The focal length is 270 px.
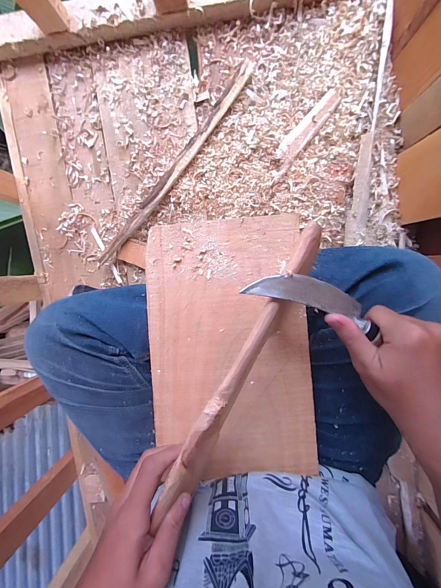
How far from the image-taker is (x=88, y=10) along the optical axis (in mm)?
438

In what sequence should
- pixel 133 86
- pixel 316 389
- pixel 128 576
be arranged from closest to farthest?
pixel 128 576 < pixel 316 389 < pixel 133 86

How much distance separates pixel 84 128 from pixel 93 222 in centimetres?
17.0

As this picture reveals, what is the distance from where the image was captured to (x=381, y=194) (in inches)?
17.78

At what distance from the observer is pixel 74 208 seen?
1.736 feet

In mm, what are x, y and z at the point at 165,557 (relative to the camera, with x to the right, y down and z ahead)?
(-45, 216, 221)

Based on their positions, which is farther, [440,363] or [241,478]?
[241,478]

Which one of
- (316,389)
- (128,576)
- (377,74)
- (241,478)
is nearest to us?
(128,576)

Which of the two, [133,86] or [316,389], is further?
[133,86]

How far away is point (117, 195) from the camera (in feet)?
1.71

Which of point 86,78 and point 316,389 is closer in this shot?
point 316,389

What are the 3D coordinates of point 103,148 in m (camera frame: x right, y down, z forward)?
(-0.221, -0.274, 0.509)

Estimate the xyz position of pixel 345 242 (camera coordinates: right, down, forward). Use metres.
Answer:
(0.220, -0.091, 0.476)

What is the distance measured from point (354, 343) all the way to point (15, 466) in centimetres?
209.6

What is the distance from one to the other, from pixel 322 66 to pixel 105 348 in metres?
0.56

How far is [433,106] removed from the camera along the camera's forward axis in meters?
0.37

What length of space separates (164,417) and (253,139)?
1.535 feet

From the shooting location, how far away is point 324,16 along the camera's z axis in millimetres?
437

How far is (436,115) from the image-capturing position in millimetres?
362

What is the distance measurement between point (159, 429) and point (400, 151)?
56.4 cm

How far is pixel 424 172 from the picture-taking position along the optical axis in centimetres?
38.4

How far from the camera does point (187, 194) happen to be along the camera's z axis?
0.50 meters

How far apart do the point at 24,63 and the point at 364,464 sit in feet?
2.81
